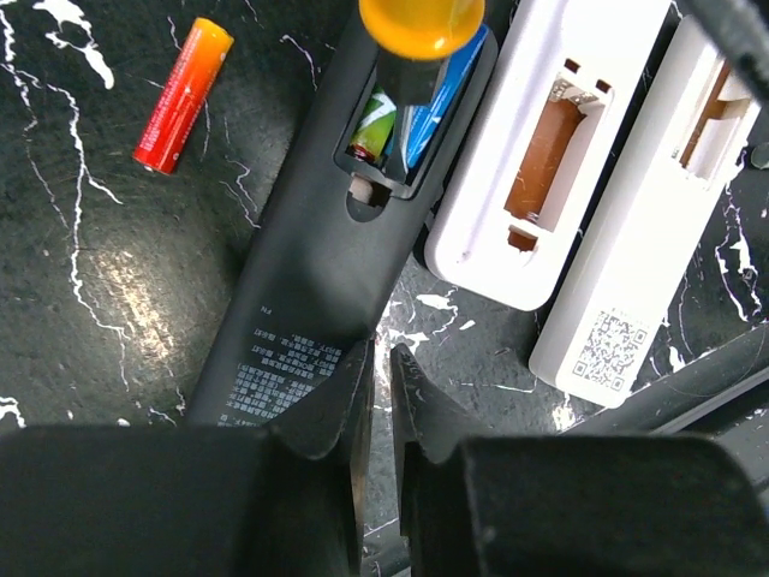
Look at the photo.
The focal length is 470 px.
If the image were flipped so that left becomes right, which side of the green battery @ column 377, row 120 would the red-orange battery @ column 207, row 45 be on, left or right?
right
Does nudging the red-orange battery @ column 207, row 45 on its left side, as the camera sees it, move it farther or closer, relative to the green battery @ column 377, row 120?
closer
